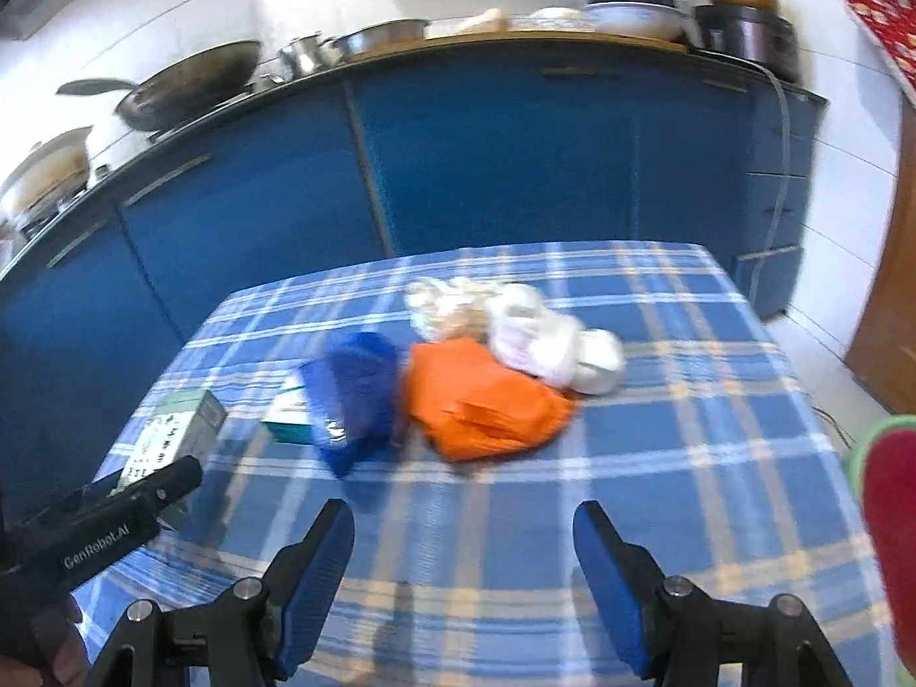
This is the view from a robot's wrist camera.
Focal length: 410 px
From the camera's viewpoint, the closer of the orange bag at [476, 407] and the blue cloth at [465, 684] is the blue cloth.
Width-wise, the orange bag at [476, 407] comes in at 81 mm.
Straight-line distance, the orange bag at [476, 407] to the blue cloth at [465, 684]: 123 mm.
